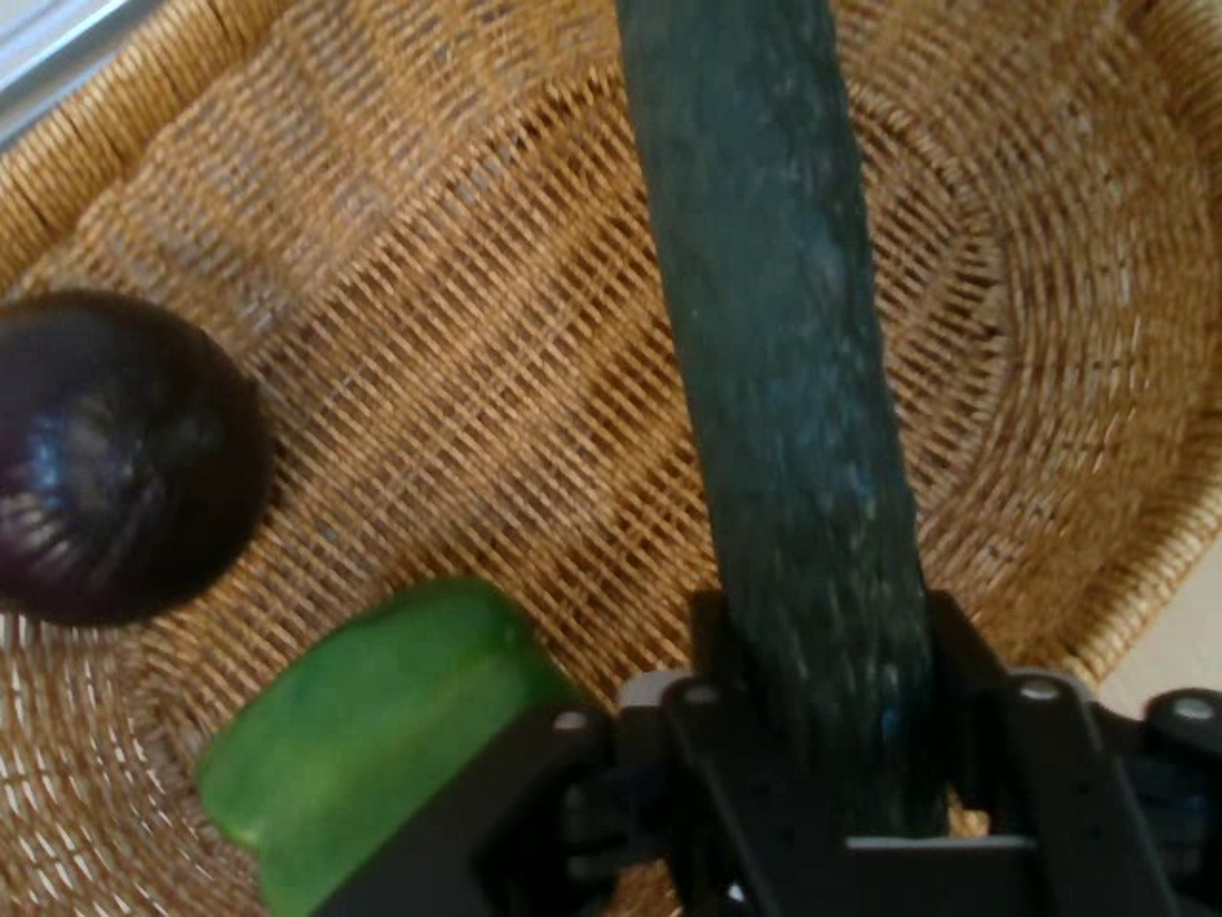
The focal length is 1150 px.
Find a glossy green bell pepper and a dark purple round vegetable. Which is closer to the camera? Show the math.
Glossy green bell pepper: at (373, 755), depth ≈ 23.6 cm
Dark purple round vegetable: at (117, 478), depth ≈ 26.0 cm
Comparison: 23.6 < 26.0
Answer: glossy green bell pepper
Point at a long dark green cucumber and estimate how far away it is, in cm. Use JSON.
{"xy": [776, 365], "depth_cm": 15.3}
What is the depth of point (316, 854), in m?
0.23
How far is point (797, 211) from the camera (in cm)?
15.2
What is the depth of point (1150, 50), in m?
0.28
